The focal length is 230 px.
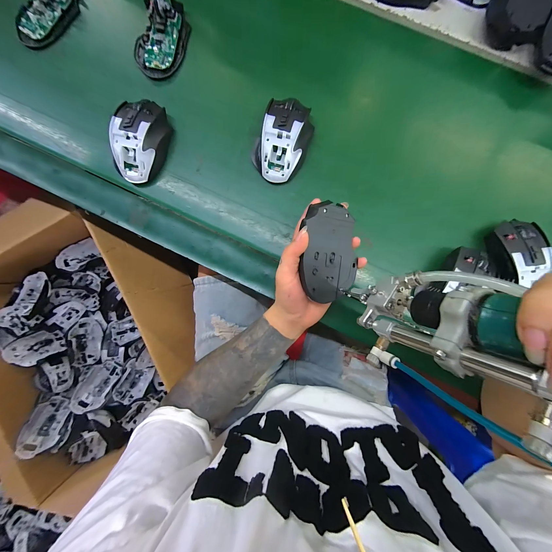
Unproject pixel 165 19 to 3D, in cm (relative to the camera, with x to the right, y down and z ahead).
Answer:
(-16.4, -38.0, 34.6)

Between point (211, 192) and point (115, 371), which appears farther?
point (115, 371)

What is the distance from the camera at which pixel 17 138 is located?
354 mm

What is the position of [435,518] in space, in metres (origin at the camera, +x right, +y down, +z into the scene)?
(0.143, 0.219, 0.211)

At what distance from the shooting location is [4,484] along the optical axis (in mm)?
690

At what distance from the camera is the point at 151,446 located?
25.7 centimetres

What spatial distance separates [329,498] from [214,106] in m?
0.530

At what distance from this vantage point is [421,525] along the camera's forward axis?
20.3 centimetres

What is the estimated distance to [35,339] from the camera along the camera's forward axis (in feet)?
1.788

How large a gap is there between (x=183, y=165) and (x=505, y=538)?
52.6cm

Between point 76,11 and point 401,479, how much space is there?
2.596 ft

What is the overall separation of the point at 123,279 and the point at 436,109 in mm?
651

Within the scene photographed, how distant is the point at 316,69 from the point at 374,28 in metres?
0.095

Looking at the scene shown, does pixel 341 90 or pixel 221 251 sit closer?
pixel 221 251

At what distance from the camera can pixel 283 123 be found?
308mm

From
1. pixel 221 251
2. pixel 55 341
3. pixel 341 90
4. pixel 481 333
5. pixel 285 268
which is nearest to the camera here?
pixel 481 333

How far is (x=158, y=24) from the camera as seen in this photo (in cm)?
34.6

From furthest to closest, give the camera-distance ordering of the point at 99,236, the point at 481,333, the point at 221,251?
1. the point at 99,236
2. the point at 221,251
3. the point at 481,333

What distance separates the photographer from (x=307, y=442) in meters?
0.291

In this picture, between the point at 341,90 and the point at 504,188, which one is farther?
the point at 341,90

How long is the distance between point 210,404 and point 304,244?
9.63 inches

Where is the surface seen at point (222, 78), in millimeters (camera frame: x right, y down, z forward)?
(-84, -310, 367)

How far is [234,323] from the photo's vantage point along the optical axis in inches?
16.01
